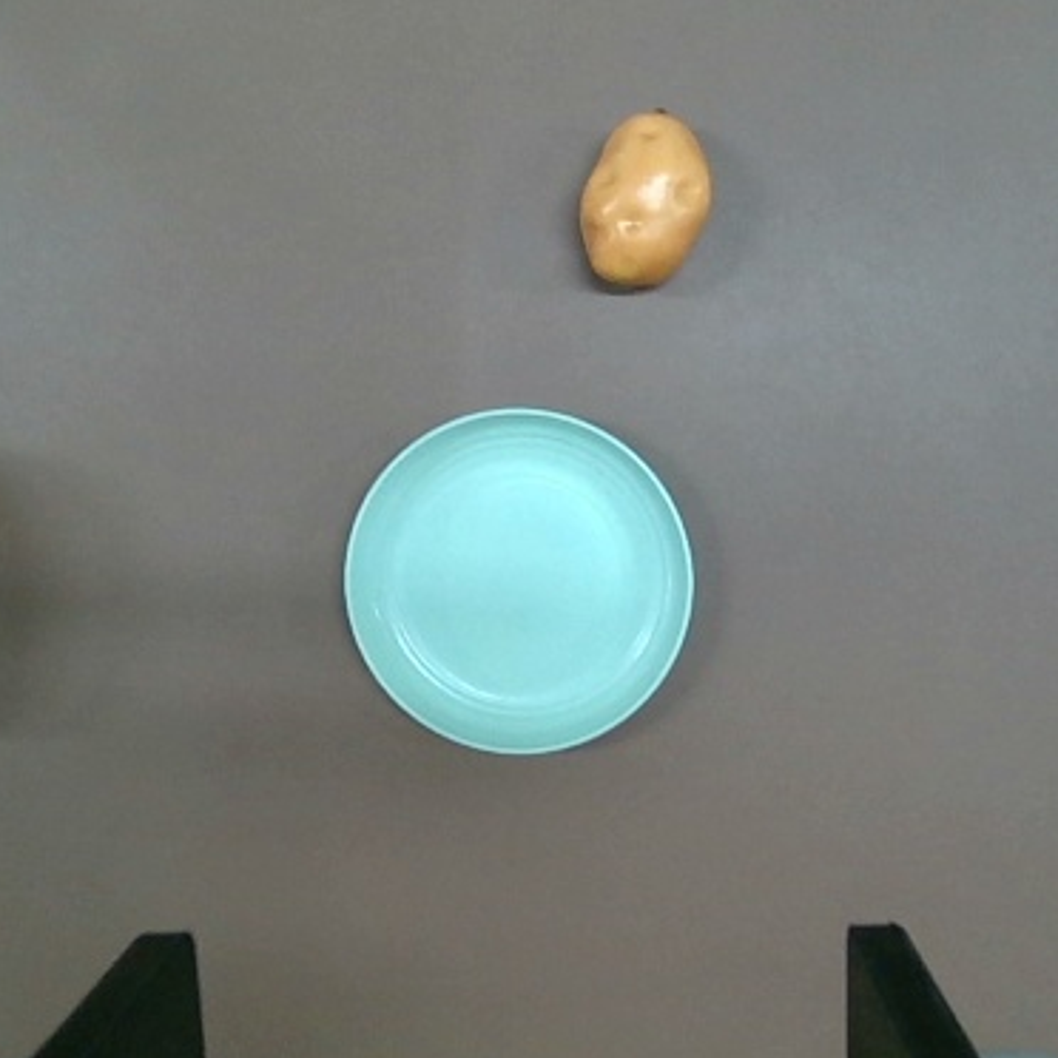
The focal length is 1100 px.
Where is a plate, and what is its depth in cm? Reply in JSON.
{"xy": [516, 584], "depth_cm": 63.8}
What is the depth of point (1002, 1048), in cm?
67.2
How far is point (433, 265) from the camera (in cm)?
62.8
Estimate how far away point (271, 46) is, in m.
0.617
